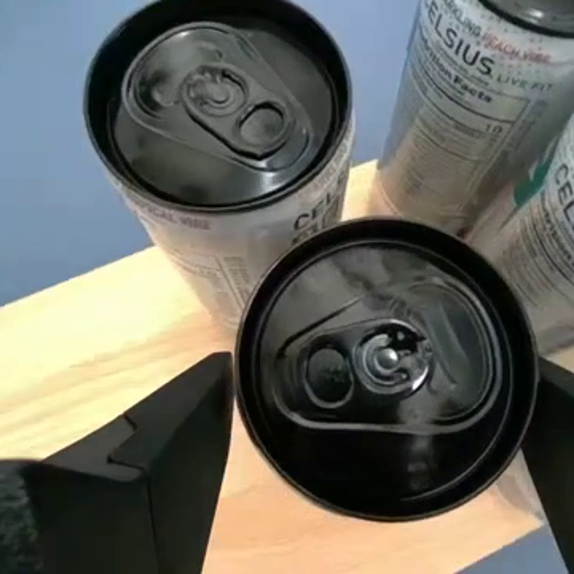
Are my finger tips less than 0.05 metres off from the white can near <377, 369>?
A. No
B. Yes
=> B. Yes
